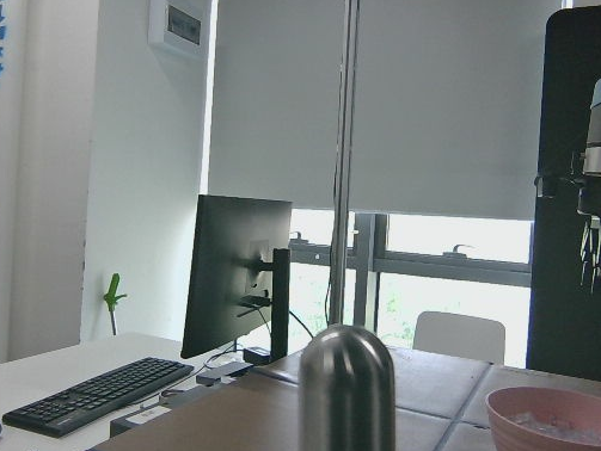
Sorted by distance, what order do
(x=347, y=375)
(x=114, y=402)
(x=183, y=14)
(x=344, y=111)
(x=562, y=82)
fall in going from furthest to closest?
(x=183, y=14)
(x=562, y=82)
(x=344, y=111)
(x=114, y=402)
(x=347, y=375)

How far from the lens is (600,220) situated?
813mm

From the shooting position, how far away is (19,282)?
2.512 meters

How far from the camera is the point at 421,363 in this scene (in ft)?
4.072

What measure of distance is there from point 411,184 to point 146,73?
4.485ft

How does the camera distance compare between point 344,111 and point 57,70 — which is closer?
point 344,111

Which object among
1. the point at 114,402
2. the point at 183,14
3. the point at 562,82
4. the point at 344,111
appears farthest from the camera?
the point at 183,14

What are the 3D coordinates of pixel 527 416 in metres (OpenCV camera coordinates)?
(0.317, 0.268, 0.780)

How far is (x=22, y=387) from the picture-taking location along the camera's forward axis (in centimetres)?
124.5

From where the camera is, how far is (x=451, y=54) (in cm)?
254.3

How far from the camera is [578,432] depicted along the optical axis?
0.751 m

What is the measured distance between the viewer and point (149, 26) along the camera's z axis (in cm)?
263.2

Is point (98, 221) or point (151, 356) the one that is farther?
point (98, 221)

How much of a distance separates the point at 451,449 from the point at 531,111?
1.968 metres

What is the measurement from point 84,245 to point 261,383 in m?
1.575

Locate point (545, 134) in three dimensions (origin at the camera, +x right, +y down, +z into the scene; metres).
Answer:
(0.979, -0.366, 2.200)

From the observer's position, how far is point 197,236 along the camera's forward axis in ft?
3.534

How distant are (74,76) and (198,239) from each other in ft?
5.436

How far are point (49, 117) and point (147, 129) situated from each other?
43.2 centimetres

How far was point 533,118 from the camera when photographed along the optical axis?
240.3cm

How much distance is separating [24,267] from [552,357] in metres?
2.245

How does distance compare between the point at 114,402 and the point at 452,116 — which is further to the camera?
the point at 452,116

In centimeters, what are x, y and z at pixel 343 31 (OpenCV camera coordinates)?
(11.3, -51.1, 144.8)
